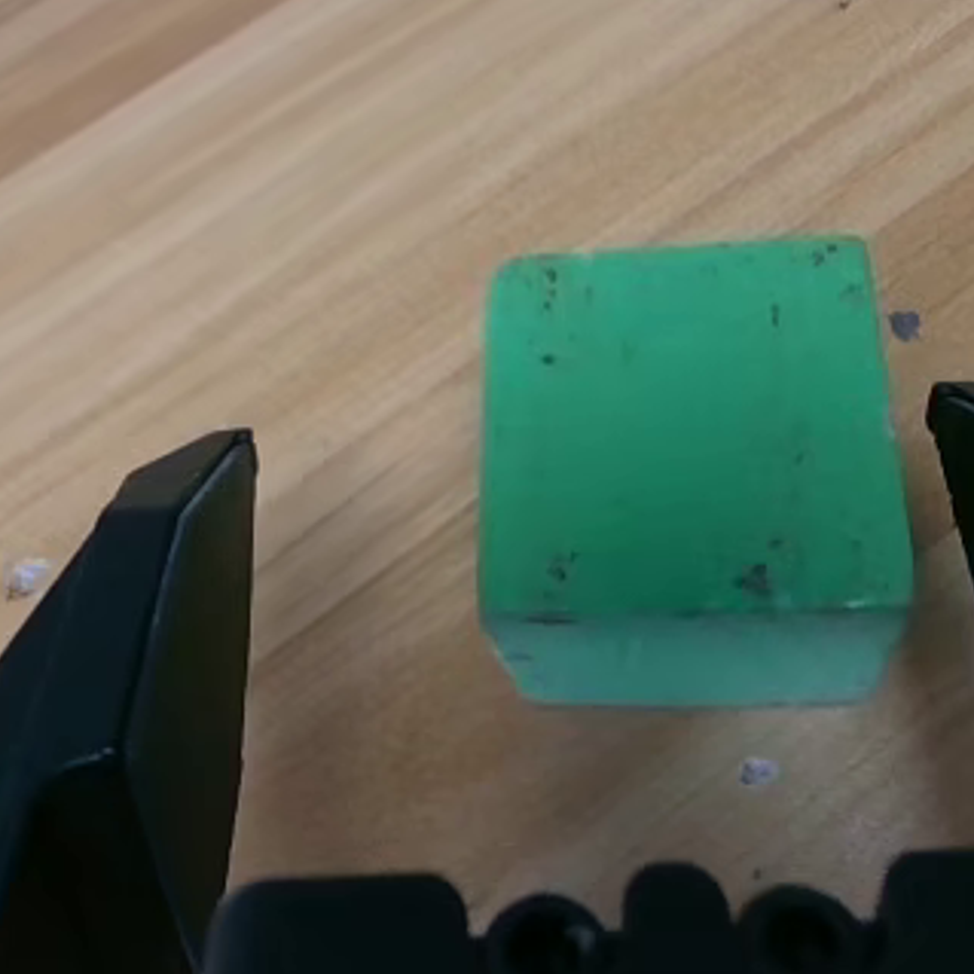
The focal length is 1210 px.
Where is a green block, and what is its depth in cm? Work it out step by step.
Location: (697, 529)
Edges: (483, 471), (899, 471)
Apparent size = 899 - 483 = 416 px
Physical size ≈ 3.9 cm
Distance = focal length * physical size / apparent size = 1210 * 3.9 / 416 = 11.3 cm
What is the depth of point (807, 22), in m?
0.186
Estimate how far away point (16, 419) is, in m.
0.178
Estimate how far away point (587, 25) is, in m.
0.193
